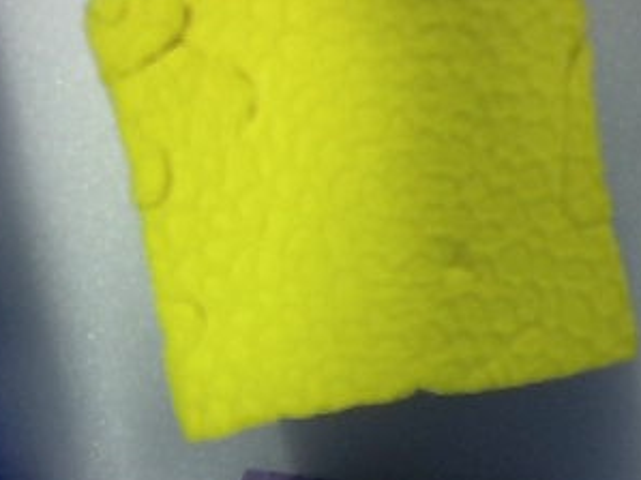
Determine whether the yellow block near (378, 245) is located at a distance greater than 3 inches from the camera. yes
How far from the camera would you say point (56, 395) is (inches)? Its depth is about 7.3 inches.
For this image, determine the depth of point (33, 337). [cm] Around 18.4 centimeters.
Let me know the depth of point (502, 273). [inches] 4.7 inches from the camera.
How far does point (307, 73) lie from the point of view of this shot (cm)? Point (307, 73) sits about 12.1 centimeters away.
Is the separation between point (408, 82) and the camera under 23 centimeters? yes
